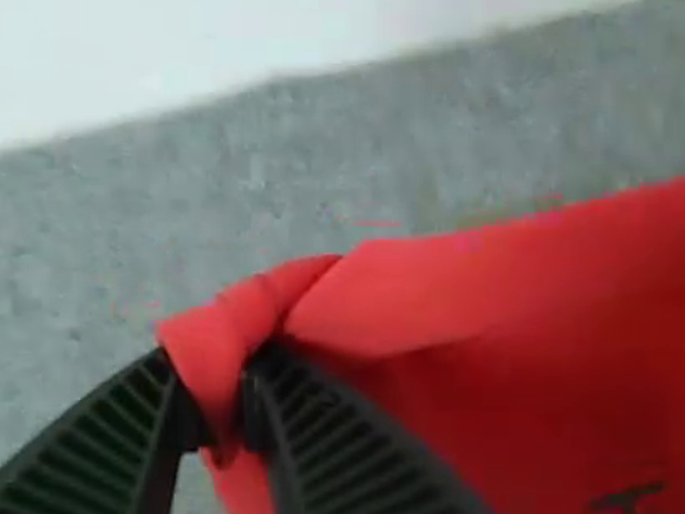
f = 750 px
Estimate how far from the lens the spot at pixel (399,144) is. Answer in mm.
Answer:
About 332mm.
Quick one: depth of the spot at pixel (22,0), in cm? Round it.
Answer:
I'd say 32cm.
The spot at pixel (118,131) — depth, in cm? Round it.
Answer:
37cm.
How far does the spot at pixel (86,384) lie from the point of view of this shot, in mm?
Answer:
Somewhere near 305mm.
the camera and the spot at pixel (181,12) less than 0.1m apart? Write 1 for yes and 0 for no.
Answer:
0
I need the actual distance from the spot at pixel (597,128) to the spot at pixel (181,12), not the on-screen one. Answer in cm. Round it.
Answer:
Estimated: 19cm.
